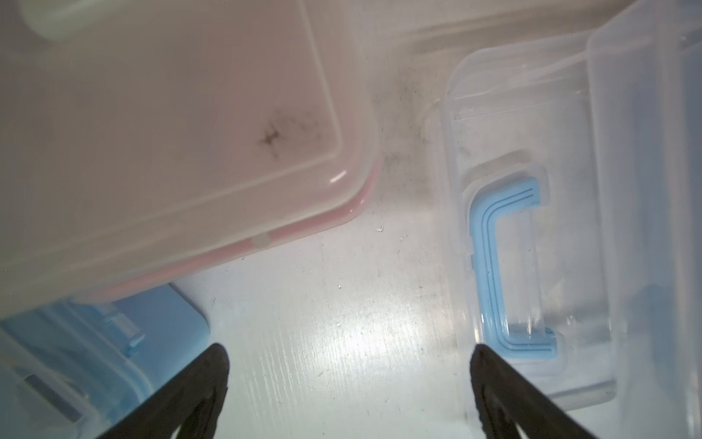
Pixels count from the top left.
Distance from the fingertips to the blue handle: 18.2 centimeters.
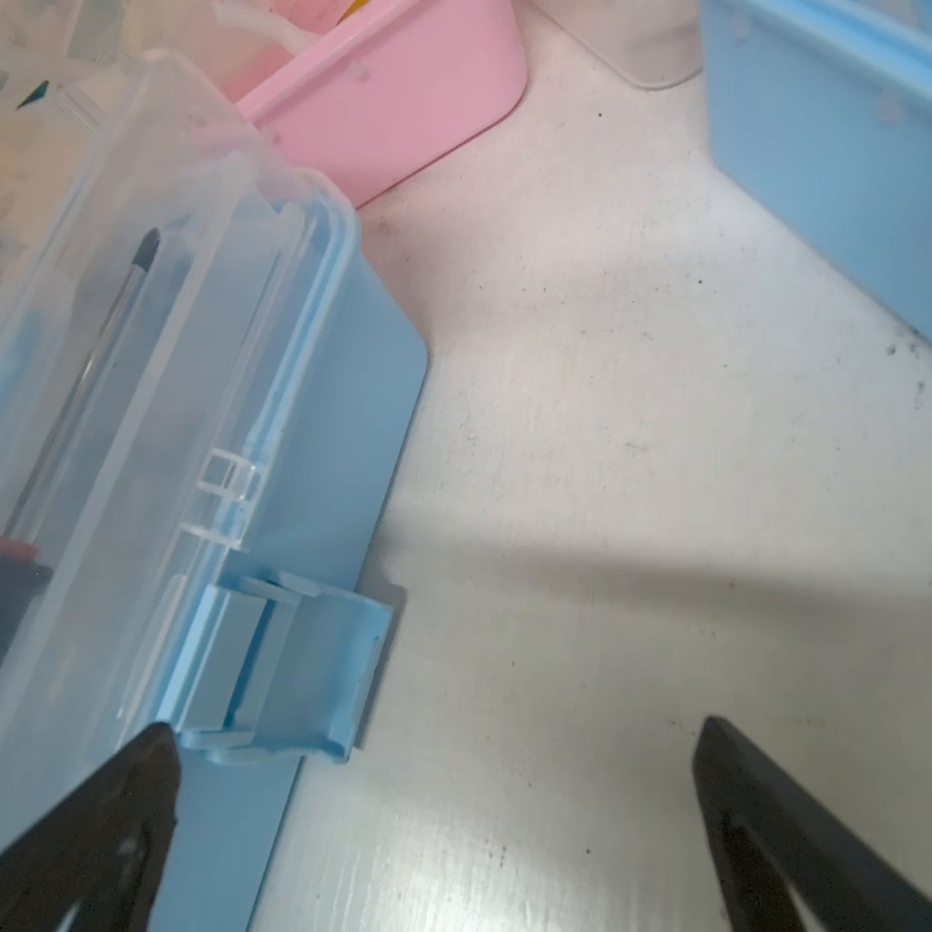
Distance from the fingertips to the blue side latch @ (279, 658): 6.8 centimeters.
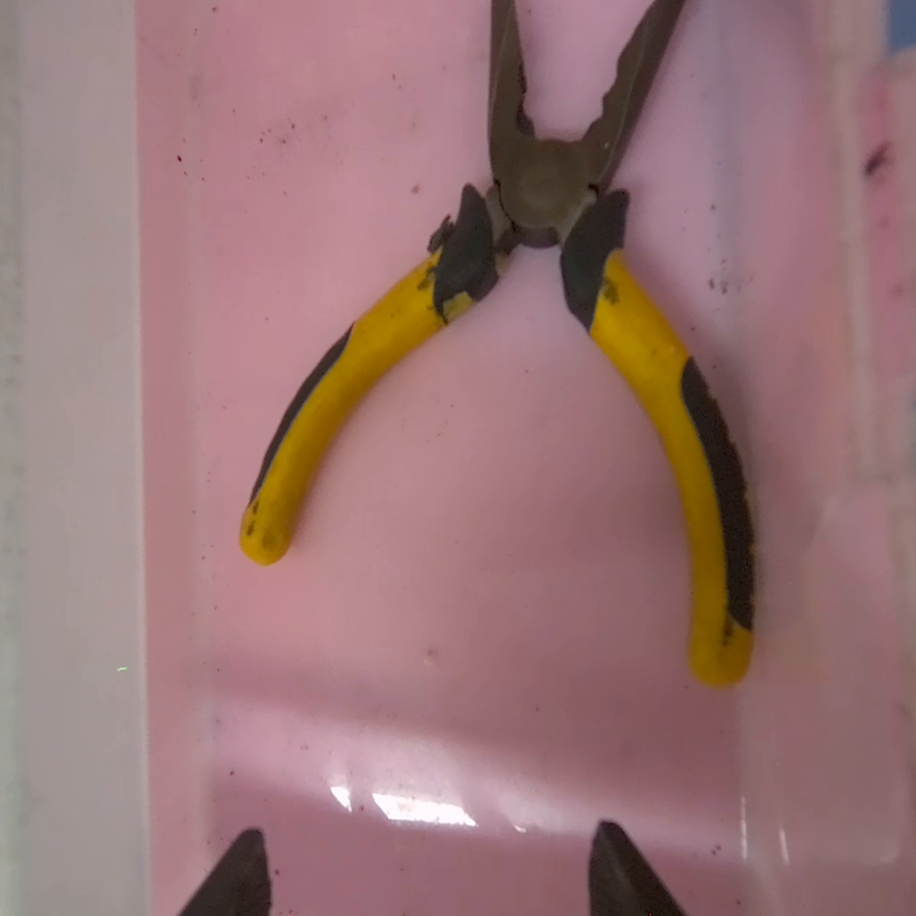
Distance from the fingertips to the gap you get pliers: 12.6 centimeters.
